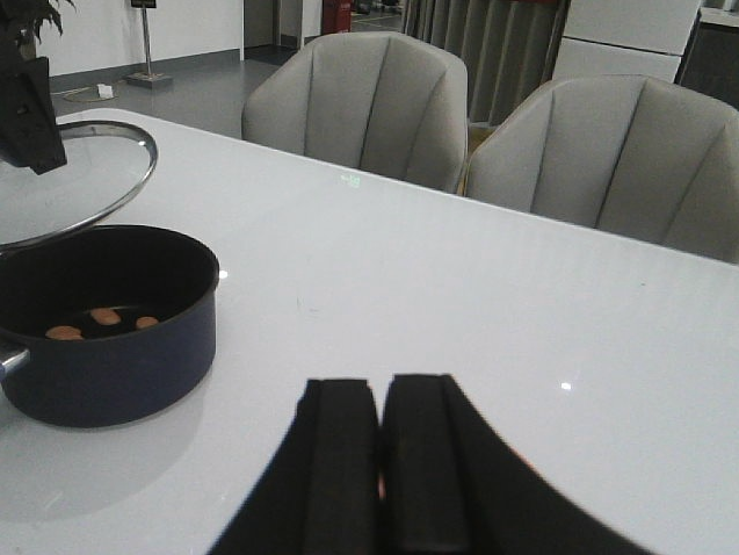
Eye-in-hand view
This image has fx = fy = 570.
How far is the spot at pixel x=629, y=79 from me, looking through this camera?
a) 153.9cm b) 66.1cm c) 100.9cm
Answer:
c
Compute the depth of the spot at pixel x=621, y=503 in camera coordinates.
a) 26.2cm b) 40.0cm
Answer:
b
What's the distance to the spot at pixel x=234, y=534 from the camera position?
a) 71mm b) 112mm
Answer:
a
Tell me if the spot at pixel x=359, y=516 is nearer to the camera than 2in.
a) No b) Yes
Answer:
a
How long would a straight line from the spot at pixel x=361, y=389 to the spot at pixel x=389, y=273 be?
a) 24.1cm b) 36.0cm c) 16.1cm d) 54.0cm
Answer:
d
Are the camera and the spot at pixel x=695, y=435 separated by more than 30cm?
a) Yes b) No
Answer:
a
